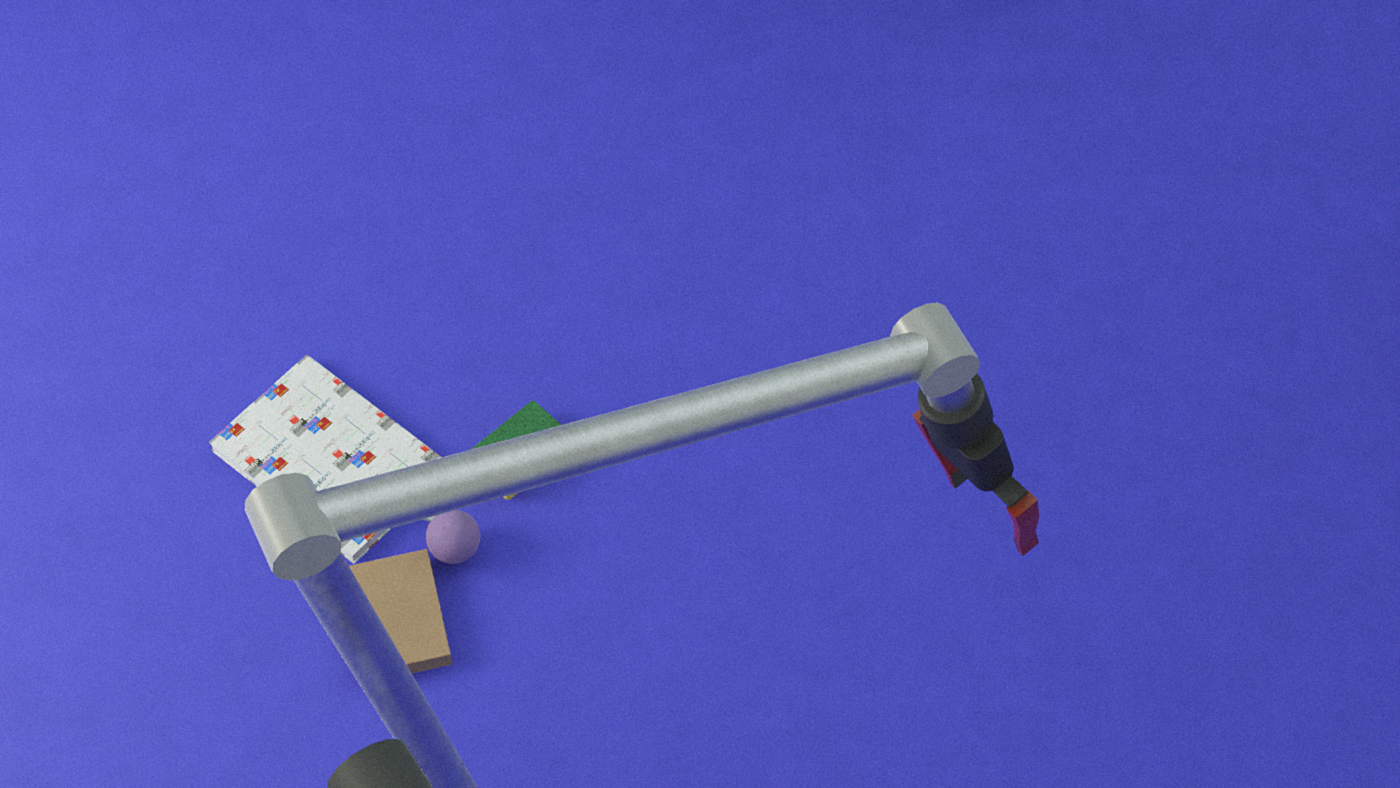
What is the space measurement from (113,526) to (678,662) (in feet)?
2.049

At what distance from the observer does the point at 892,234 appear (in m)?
3.024

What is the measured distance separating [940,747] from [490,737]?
0.454 meters

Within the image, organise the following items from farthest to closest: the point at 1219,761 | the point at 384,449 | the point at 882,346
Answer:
the point at 384,449 → the point at 1219,761 → the point at 882,346

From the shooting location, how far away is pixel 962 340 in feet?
7.061

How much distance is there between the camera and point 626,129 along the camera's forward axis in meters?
3.113

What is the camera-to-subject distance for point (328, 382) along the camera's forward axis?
2.907m

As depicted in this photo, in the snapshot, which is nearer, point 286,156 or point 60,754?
point 60,754

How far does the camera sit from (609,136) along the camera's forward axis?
3.108m

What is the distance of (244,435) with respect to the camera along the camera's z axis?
113.07 inches

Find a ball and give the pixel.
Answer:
(453, 537)

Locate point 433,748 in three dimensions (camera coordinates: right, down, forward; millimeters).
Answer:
(-224, 298, 2240)

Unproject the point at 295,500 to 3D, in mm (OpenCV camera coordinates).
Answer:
(-288, 76, 1893)

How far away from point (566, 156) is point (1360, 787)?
1.141 metres

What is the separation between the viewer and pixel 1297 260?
299.6cm

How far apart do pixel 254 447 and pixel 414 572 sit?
0.242 meters

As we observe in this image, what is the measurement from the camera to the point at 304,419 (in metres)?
2.882

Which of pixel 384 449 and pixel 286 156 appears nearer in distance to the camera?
pixel 384 449
